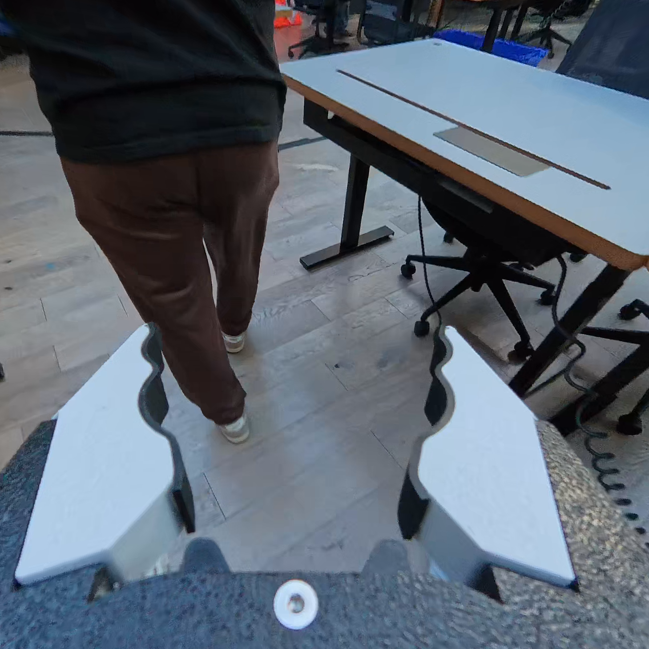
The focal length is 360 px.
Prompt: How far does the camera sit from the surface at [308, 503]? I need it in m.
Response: 1.039 meters from the camera.

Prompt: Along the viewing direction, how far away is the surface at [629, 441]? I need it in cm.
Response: 127.9 centimeters or so.

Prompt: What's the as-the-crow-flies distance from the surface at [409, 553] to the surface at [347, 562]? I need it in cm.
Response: I'd say 17.4 centimeters.

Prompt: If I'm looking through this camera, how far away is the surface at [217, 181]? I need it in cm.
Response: Depth: 65.2 centimeters.

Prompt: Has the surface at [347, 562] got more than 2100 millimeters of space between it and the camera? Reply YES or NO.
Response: NO

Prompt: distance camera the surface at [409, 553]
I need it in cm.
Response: Somewhere near 95.9 centimeters.

